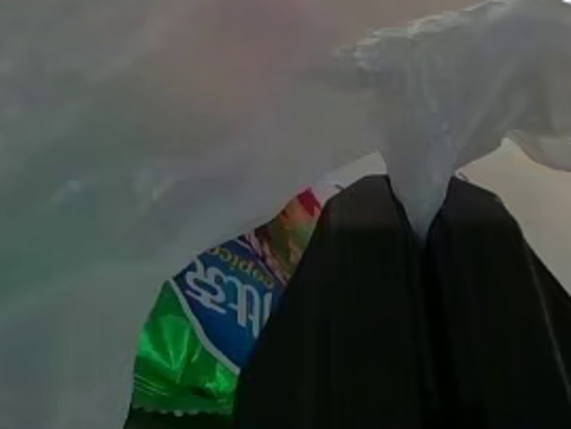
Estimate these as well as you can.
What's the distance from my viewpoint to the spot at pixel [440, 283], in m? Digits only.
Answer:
0.074
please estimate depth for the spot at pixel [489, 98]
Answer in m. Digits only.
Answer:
0.091
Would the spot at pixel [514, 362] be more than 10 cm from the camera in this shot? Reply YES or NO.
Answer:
NO.
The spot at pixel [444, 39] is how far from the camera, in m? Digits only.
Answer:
0.091
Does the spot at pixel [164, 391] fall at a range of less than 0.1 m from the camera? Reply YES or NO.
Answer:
NO.
